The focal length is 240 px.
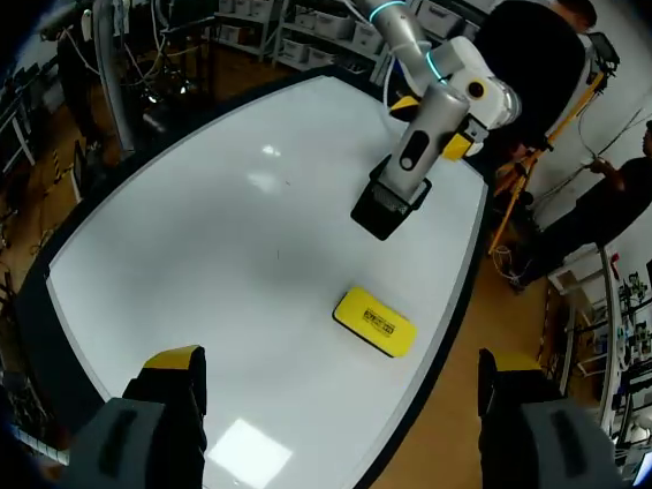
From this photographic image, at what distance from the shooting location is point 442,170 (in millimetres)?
523

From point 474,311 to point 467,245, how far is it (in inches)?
45.40

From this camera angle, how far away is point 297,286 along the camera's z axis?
0.32m

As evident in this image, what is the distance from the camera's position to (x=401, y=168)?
0.897 feet

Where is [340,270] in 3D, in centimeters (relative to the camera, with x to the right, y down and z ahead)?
(2.0, 3.7, 34.2)

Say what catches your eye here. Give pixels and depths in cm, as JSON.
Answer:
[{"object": "eraser", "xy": [373, 321], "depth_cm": 29.0}, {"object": "holder", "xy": [383, 209], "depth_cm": 33.6}]

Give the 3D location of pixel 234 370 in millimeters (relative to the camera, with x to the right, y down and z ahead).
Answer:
(-113, 151, 250)

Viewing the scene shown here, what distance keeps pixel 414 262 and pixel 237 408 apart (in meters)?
0.34

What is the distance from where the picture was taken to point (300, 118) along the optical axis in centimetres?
48.6

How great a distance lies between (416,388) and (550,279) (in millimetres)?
2484

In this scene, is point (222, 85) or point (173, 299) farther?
point (222, 85)

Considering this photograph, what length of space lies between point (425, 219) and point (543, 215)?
2.45 meters

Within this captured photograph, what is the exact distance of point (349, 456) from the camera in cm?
22.1

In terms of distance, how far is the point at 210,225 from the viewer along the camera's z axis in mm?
328

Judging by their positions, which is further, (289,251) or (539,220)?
(539,220)

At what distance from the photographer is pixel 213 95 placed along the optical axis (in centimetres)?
145.0

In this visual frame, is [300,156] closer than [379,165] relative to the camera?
No

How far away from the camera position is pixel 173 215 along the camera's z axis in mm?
320
